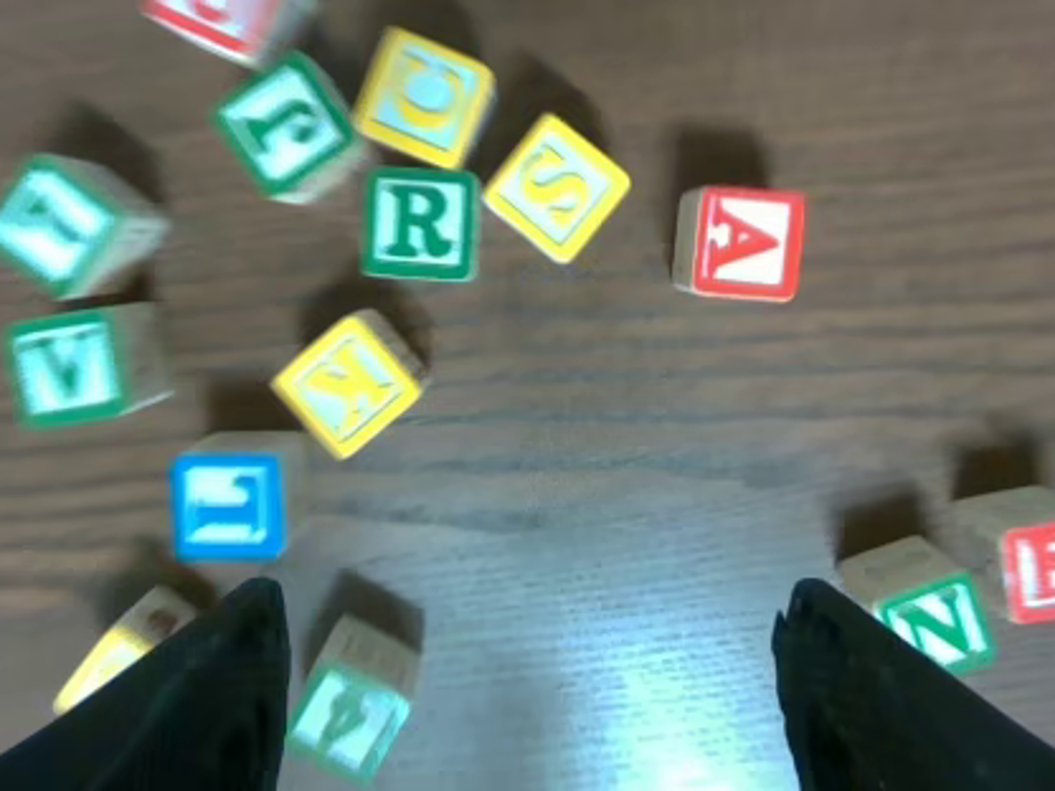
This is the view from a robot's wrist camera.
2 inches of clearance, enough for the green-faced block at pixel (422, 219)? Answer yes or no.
yes
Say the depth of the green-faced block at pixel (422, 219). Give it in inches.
around 9 inches
